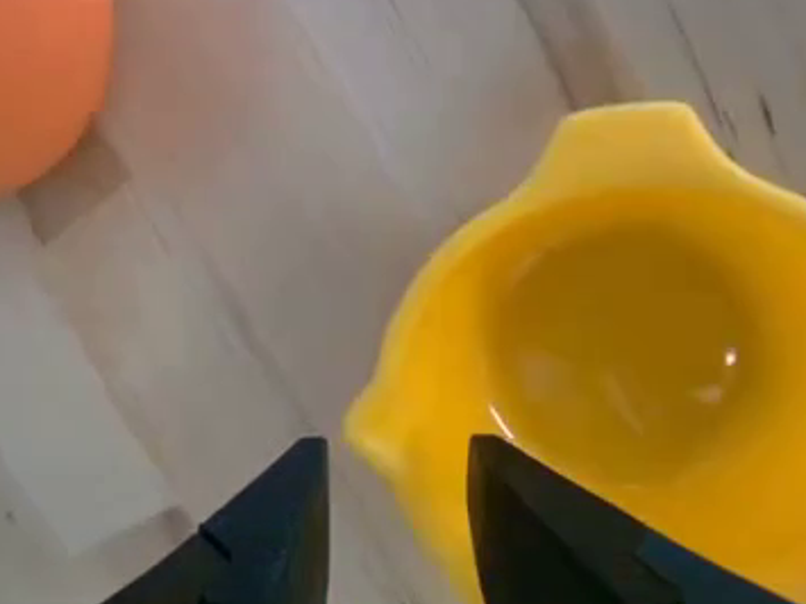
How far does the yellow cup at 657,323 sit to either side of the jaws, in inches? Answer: right by 1.8 in
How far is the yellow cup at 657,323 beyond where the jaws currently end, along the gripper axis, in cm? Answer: 2.7 cm
